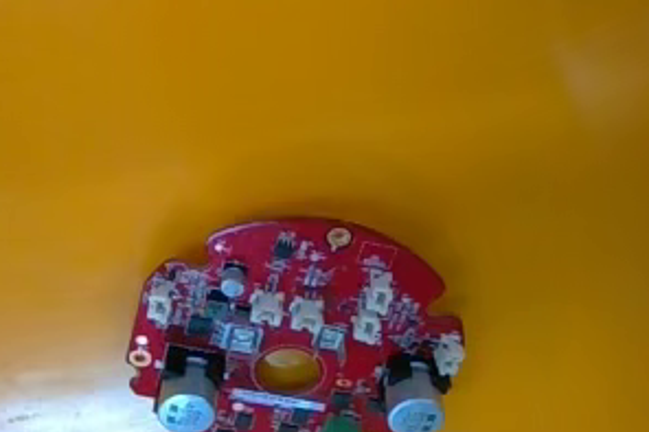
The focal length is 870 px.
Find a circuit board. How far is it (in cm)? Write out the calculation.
Pixel: (362, 327)
Endpoints: (135, 324), (462, 351)
Size in the image = sqrt((462 - 135)^2 + (351 - 324)^2) = 328 px
Real size: about 9.0 cm
Depth = focal length * real size / size in the image = 870 * 9.0 / 328 = 23.9 cm
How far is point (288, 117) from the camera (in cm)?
22.6
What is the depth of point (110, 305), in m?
0.24
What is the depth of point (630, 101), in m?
0.23
